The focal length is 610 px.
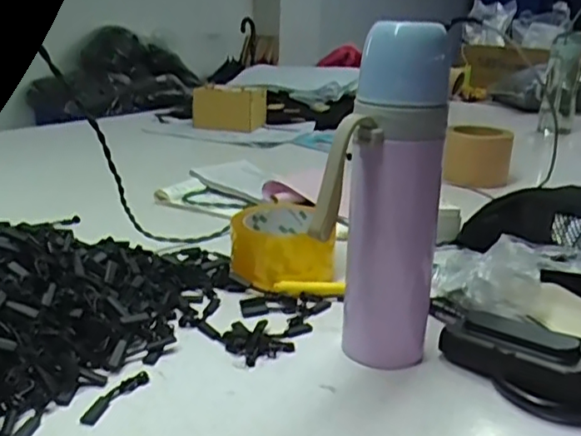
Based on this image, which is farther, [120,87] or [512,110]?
[120,87]

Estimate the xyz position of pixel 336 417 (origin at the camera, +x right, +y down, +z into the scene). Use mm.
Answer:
(30, 131, 400)

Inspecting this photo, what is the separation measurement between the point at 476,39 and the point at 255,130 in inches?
32.38

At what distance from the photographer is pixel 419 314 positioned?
46.6 centimetres

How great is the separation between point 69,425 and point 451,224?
44.4cm

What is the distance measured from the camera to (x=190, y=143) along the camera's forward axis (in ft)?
3.866

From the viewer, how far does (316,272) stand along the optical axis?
585mm

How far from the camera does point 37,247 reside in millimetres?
476

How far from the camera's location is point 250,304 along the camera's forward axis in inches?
21.18

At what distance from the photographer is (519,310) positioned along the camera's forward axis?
0.506m

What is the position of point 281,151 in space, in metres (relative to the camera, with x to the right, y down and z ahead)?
(-0.016, -0.119, 1.098)

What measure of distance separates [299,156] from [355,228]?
2.157ft

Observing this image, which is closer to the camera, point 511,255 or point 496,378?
point 496,378

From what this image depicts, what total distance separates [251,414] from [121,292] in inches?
6.55

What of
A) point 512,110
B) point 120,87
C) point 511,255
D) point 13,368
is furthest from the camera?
point 120,87

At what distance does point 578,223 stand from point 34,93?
222.6 centimetres

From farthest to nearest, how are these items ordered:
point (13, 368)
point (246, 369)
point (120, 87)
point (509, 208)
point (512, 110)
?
point (120, 87) > point (512, 110) > point (509, 208) > point (246, 369) > point (13, 368)

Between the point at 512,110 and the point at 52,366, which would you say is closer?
the point at 52,366

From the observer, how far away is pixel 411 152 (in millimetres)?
392

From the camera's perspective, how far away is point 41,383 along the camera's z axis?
406mm

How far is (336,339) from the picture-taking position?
49.0 centimetres

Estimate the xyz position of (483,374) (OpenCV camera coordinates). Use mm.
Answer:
(140, 113, 442)

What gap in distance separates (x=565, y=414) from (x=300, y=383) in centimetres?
17.6
